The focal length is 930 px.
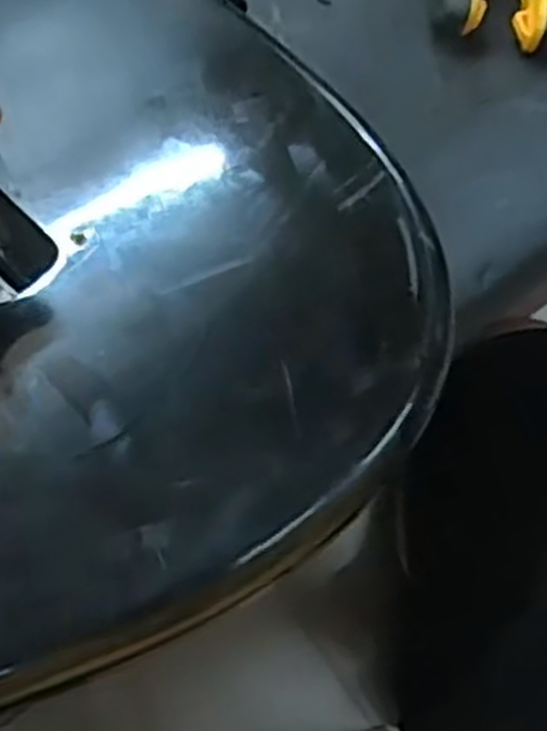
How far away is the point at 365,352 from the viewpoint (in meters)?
0.271

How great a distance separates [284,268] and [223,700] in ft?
2.687

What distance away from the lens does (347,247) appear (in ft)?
0.933

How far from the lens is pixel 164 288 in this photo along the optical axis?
272mm

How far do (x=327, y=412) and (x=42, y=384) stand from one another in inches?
3.17

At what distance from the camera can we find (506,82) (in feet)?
1.285

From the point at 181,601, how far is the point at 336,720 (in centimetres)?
81.4

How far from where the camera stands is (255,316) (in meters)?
0.271

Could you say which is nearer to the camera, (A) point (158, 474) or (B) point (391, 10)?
(A) point (158, 474)

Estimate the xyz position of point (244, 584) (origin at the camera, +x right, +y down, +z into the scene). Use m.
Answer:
(-0.008, 0.057, 0.250)

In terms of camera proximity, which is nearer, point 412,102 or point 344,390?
point 344,390

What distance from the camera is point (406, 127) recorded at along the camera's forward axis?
14.92 inches

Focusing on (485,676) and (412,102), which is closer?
(412,102)

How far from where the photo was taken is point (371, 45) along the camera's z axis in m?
0.390

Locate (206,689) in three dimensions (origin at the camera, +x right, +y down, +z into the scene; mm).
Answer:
(-73, 341, 1006)

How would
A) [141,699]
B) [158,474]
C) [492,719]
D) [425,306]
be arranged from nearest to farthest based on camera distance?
1. [158,474]
2. [425,306]
3. [492,719]
4. [141,699]

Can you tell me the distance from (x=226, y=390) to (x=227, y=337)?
16mm

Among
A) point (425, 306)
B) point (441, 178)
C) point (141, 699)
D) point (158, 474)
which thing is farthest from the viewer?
point (141, 699)

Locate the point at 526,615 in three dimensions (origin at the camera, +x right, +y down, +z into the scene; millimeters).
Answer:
(139, 137, 543)

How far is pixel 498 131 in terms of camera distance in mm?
386

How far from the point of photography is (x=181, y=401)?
258 millimetres

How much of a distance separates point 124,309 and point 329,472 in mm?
74

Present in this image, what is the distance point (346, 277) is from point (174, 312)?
0.053 meters
